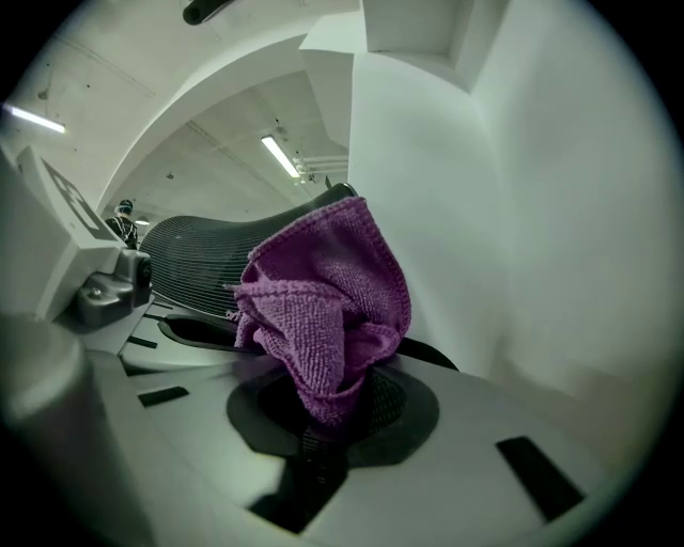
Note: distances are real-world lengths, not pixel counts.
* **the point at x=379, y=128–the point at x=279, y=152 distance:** 109.2 inches
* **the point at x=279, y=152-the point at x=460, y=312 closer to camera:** the point at x=460, y=312
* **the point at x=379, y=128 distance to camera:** 6.9 inches
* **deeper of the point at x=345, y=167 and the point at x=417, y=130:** the point at x=345, y=167
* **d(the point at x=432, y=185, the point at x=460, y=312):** 6.1 inches
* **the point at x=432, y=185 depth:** 6.4 inches
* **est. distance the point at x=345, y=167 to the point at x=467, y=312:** 118.5 inches
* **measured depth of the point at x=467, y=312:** 6.3 inches
